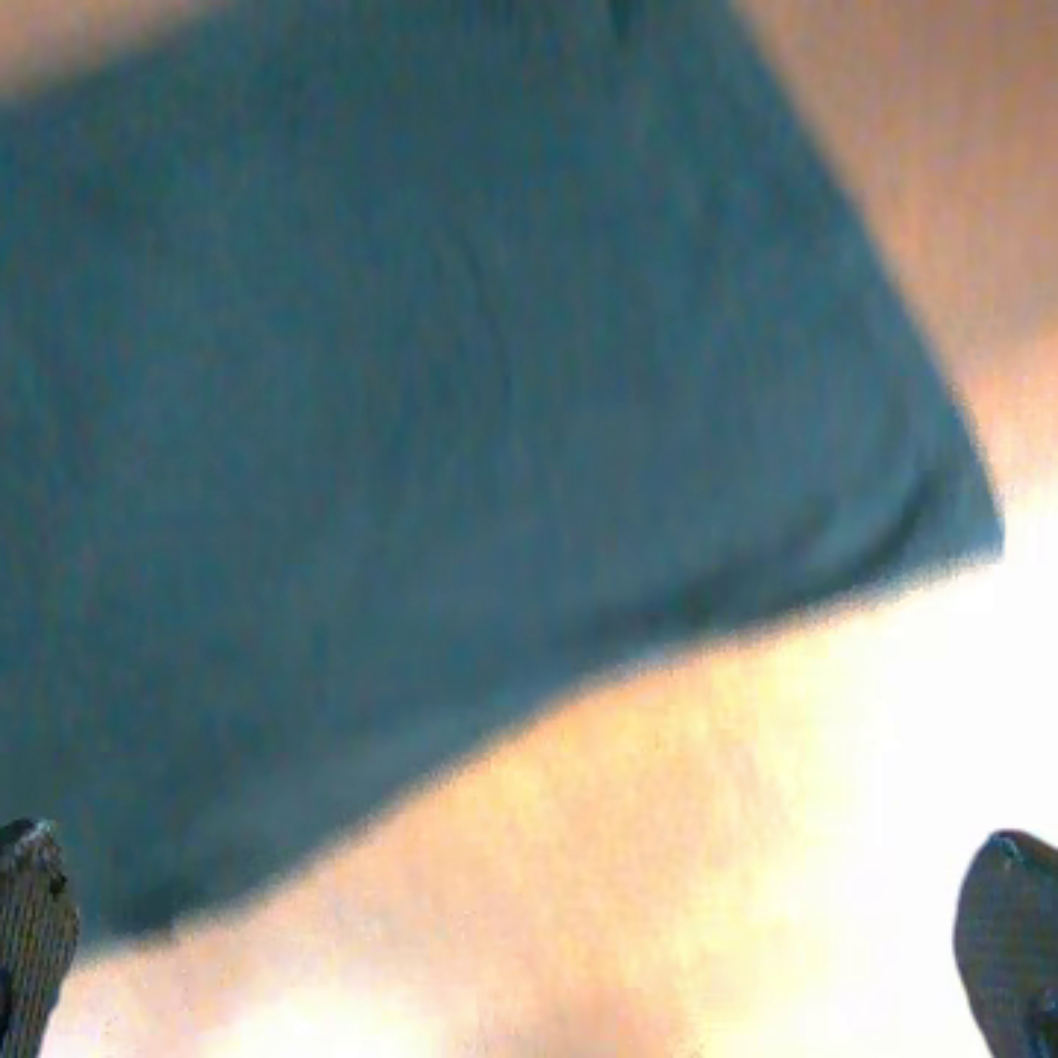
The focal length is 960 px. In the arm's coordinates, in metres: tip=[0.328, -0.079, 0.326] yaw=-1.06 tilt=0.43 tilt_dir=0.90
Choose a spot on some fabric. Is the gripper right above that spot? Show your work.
Fabric: at (336, 383)
Spot straight below the gripper: (646, 582)
Error right in the image: about -0.145 m
Error up in the image: about 0.091 m
Image right, in the arm's axes = (cos(yaw), sin(yaw)) = (cos(-1.06), sin(-1.06)) = (0.489, -0.872)
Image up, in the arm's axes = (-sin(yaw), cos(yaw)) = (0.872, 0.489)
Move = error right * image right + error up * image up = -0.145 * (0.489, -0.872) + 0.091 * (0.872, 0.489) = (0.008, 0.171) m
Target = tip + move = (0.328, -0.079) + (0.008, 0.171) = (0.336, 0.092) m
Distance to move = sqrt(0.008^2 + 0.171^2) = 0.171 m
Lined up (within 0.02 m)? 0.171 >= 0.02, so no
